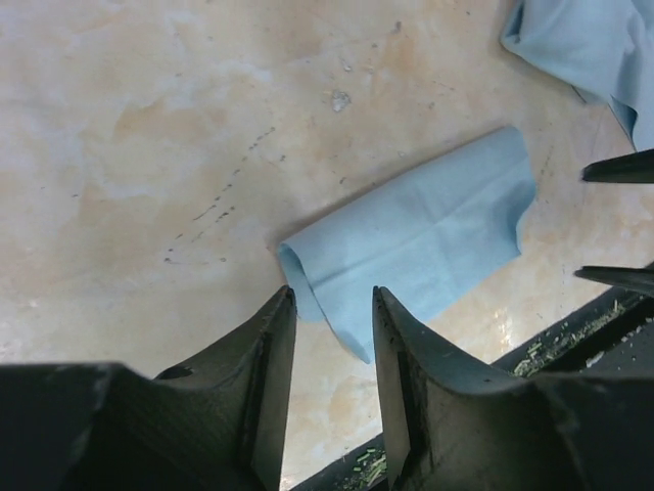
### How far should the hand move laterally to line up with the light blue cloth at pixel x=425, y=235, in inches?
1.8 to the right

